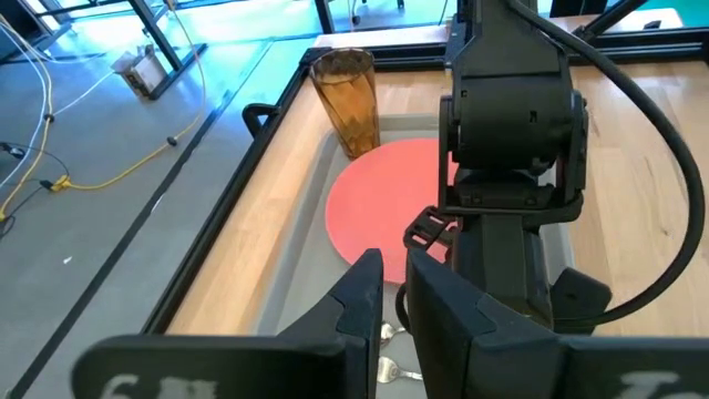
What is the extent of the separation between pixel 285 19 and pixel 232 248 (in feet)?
10.962

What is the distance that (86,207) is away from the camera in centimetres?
208.6

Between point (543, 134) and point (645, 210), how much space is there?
0.351m

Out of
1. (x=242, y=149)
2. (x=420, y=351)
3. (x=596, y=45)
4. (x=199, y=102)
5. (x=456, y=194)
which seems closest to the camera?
(x=420, y=351)

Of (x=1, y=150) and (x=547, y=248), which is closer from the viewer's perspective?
(x=547, y=248)

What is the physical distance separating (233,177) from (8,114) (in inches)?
151.65

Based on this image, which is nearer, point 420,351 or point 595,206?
point 420,351

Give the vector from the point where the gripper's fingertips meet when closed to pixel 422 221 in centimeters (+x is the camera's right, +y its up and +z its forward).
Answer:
(5.7, 0.1, 26.4)

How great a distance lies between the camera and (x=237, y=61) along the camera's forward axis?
297.4cm

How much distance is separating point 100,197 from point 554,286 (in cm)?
250.6

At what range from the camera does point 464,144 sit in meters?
0.211

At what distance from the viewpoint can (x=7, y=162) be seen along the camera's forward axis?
2.607 metres

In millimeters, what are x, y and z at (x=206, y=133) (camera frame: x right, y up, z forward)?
(-1006, 464, 2378)

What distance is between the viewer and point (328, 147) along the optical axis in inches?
24.93

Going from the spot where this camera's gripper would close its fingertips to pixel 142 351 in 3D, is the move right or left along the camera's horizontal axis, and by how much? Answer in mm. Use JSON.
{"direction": "left", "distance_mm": 32}

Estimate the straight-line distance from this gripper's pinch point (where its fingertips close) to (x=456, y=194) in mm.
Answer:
136

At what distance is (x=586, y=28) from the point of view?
61.5cm

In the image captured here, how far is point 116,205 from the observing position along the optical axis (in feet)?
6.718

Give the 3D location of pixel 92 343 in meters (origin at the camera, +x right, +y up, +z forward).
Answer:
(-1.092, -0.575, 1.460)

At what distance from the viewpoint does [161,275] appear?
1.629 m

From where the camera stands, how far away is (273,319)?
447 millimetres

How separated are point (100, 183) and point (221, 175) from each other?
0.852m

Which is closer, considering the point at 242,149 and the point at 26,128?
the point at 242,149

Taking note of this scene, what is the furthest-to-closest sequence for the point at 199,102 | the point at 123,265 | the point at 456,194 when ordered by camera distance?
1. the point at 199,102
2. the point at 123,265
3. the point at 456,194

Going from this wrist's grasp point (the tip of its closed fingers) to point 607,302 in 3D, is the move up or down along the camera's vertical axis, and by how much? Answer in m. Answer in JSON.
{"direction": "down", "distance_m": 0.060}

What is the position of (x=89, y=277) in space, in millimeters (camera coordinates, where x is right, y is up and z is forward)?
(-1295, -358, 1710)

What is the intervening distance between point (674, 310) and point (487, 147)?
1.064ft
